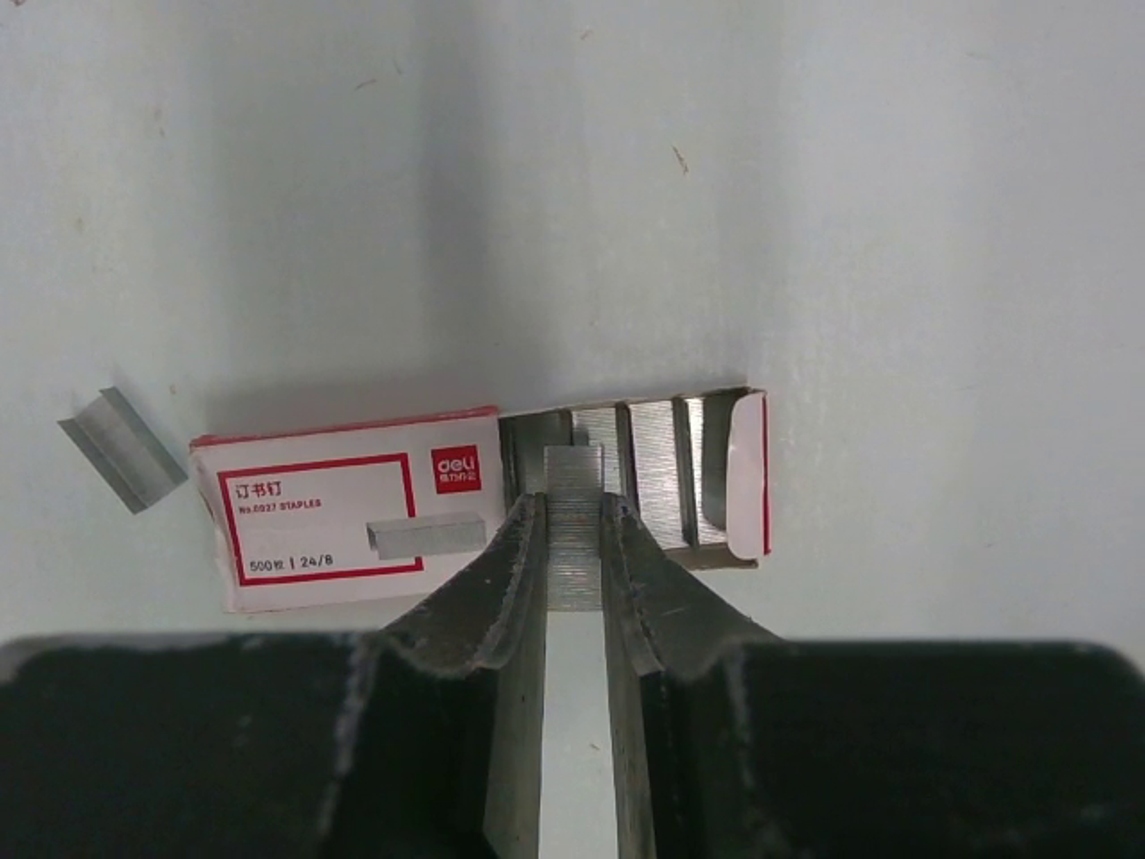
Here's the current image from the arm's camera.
<question>What size is the loose strip along its longest edge? No need to be exact.</question>
<answer>Looks like 0.03 m.</answer>
<question>Estimate the camera's range to the loose strip. No need to be exact.</question>
<answer>Approximately 0.16 m.</answer>
<question>The red-and-white box is how far from the camera? No need to be exact.</question>
<answer>Roughly 0.16 m from the viewpoint.</answer>
<question>Compute the norm of the vector from the red-and-white box @ (331,510) to the loose strip @ (124,450). No need to be exact.</question>
<answer>Around 0.05 m, point to point.</answer>
